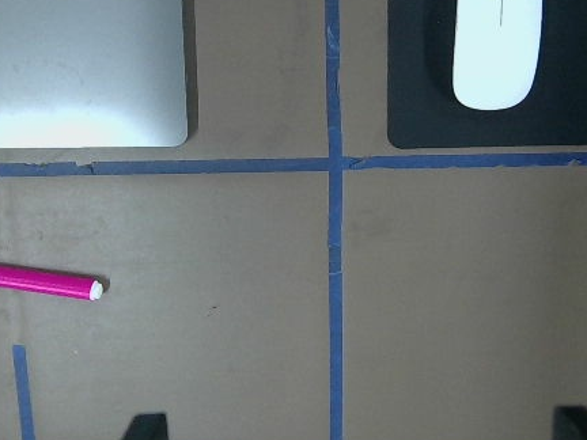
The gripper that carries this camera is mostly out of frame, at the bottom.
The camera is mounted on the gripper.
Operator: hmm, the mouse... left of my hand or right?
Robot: Right.
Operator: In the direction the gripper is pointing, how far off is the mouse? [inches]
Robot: ~11.0 inches.
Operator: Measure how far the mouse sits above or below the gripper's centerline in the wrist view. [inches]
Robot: 6.1 inches up.
